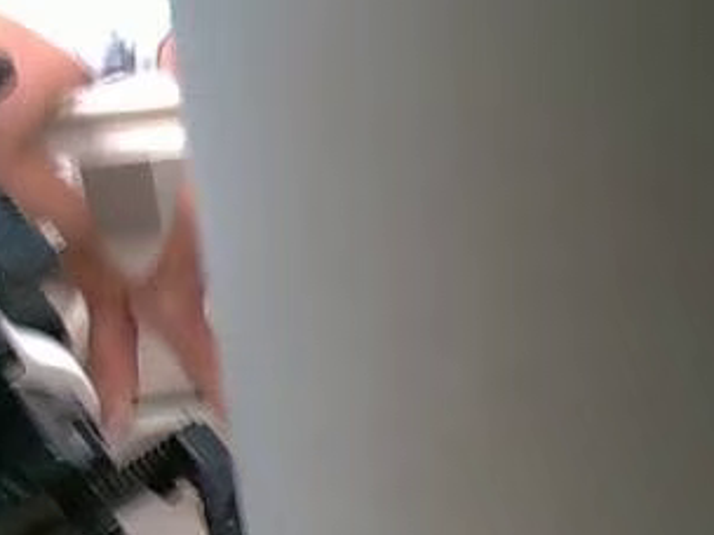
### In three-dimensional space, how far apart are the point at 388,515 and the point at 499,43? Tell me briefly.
Close to 27mm.

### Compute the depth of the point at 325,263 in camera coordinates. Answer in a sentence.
Its depth is about 52mm.

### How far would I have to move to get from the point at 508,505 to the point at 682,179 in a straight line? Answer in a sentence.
The distance is about 20mm.

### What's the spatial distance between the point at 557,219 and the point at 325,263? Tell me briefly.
Looks like 14mm.

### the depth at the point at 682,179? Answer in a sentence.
I'd say 41mm.

